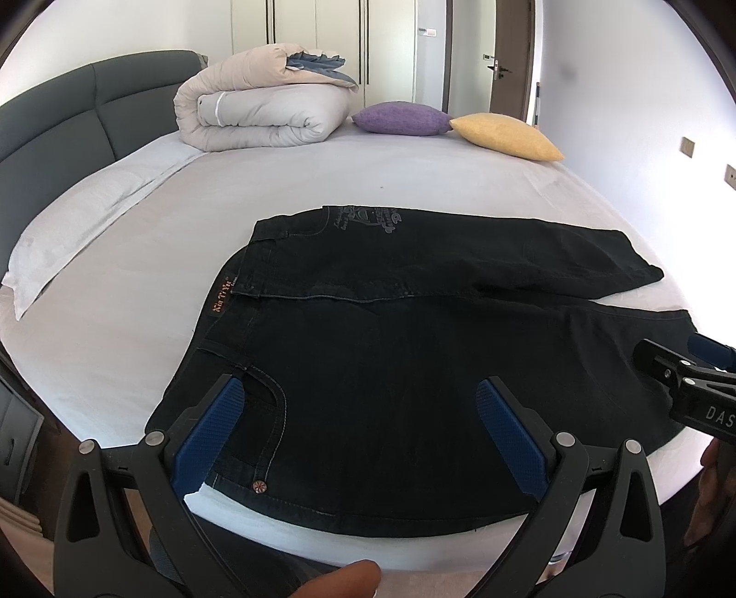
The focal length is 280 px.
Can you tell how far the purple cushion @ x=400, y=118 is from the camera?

About 0.959 m

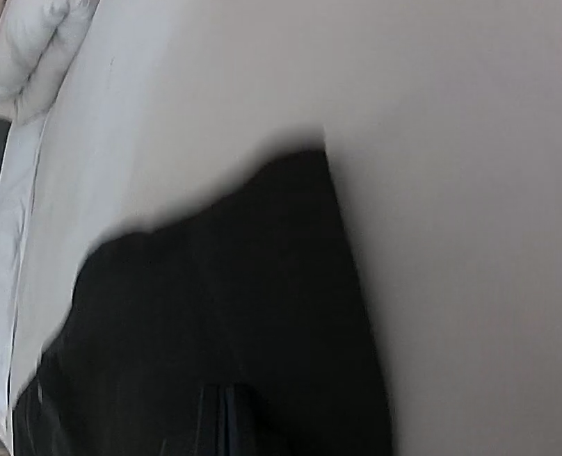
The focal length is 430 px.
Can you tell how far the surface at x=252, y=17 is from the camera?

About 0.192 m

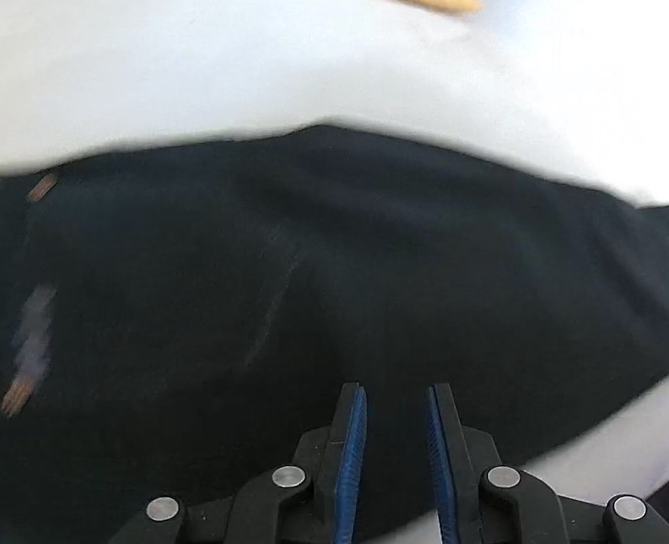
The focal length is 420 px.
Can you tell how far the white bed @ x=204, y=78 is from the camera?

About 0.359 m

